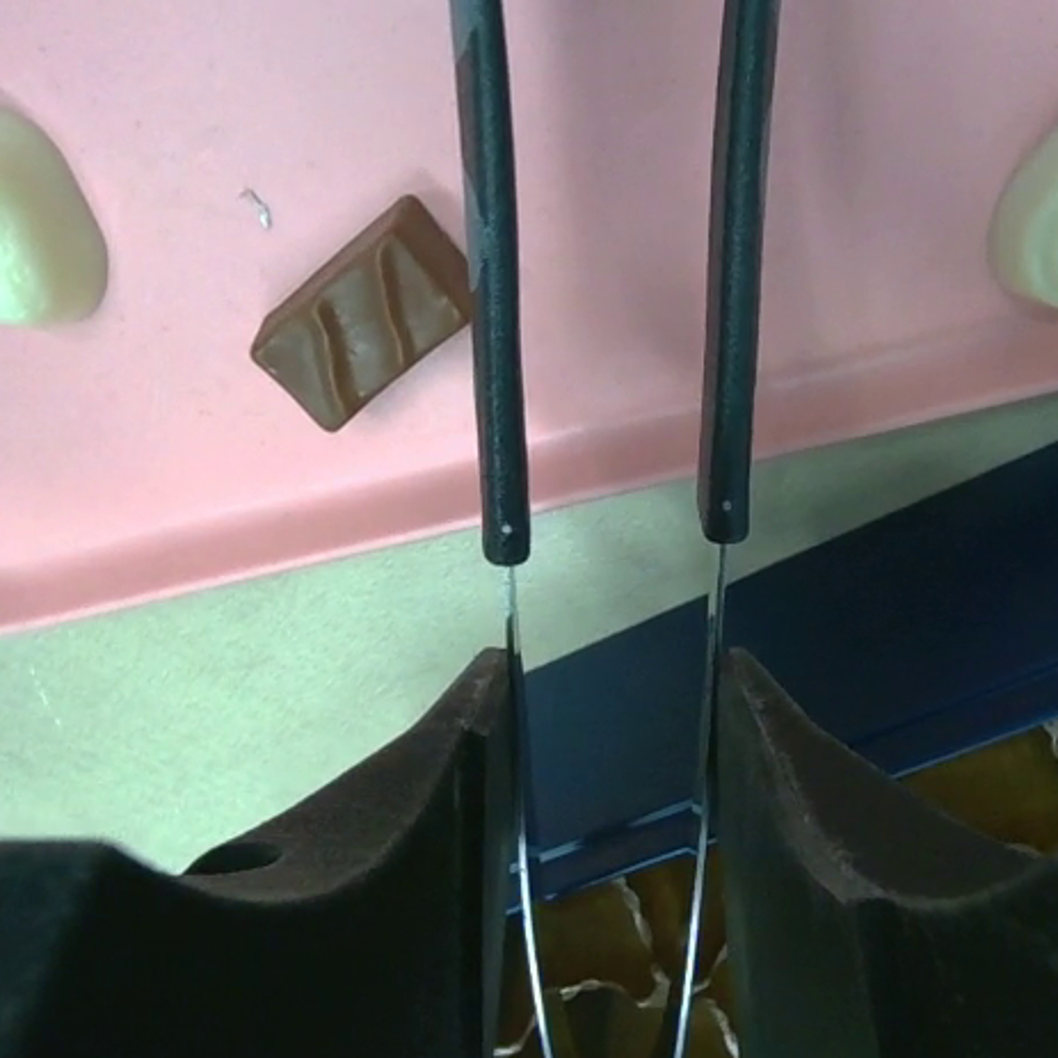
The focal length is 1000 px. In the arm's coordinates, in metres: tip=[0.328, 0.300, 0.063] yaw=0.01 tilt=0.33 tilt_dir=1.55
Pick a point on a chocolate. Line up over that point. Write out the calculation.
Chocolate: at (382, 307)
Going straight down, the gripper lands at: (615, 504)
Gap right in the picture ≈ -0.036 m
Gap up in the picture ≈ 0.045 m
Picture right, in the arm's axes = (cos(yaw), sin(yaw)) = (cos(0.01), sin(0.01)) = (1.000, 0.010)
Picture up, in the arm's axes = (-sin(yaw), cos(yaw)) = (-0.010, 1.000)
Move = gap right × picture right + gap up × picture up = -0.036 × (1.000, 0.010) + 0.045 × (-0.010, 1.000) = (-0.036, 0.045) m
Goal = tip + move = (0.328, 0.300) + (-0.036, 0.045) = (0.292, 0.345) m
Length of the move = √((-0.036)² + 0.045²) = 0.058 m
Lined up already (within 0.02 m)? 0.058 ≥ 0.02, so no
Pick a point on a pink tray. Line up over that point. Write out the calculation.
Pink tray: at (12, 478)
Going straight down, the gripper lands at: (615, 504)
Gap right in the picture ≈ -0.113 m
Gap up in the picture ≈ 0.007 m
Picture right, in the arm's axes = (cos(yaw), sin(yaw)) = (cos(0.01), sin(0.01)) = (1.000, 0.010)
Picture up, in the arm's axes = (-sin(yaw), cos(yaw)) = (-0.010, 1.000)
Move = gap right × picture right + gap up × picture up = -0.113 × (1.000, 0.010) + 0.007 × (-0.010, 1.000) = (-0.113, 0.006) m
Goal = tip + move = (0.328, 0.300) + (-0.113, 0.006) = (0.215, 0.306) m
Length of the move = √((-0.113)² + 0.006²) = 0.113 m
Lined up already (within 0.02 m)? 0.113 ≥ 0.02, so no
